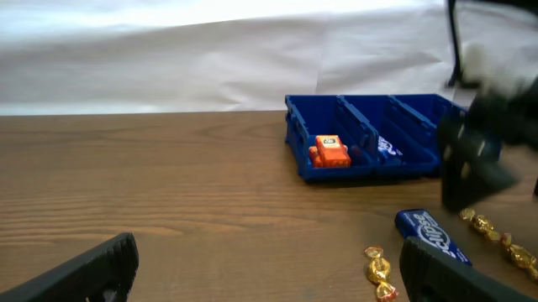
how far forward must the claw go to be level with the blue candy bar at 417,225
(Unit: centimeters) 17.4 centimeters in the pointing direction.
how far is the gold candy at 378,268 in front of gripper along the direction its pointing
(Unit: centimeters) Around 12.6 centimeters forward.
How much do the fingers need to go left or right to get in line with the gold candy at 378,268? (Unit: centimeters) 10.7 centimeters to the right or so.
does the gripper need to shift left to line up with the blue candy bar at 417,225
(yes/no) No
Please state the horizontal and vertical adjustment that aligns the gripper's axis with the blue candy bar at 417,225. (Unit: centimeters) The gripper should go 16.2 centimeters to the right and 13.5 centimeters down.
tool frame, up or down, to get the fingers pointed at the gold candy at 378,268 To aim directly at the gold candy at 378,268, the end effector must shift, in its own frame, down.
